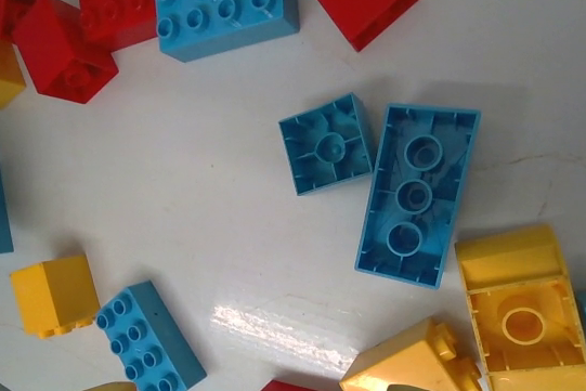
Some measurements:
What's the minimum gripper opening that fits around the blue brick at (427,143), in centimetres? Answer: About 3.1 centimetres.
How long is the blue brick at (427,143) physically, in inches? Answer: About 2.5 inches.
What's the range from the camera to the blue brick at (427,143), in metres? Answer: About 0.154 metres.
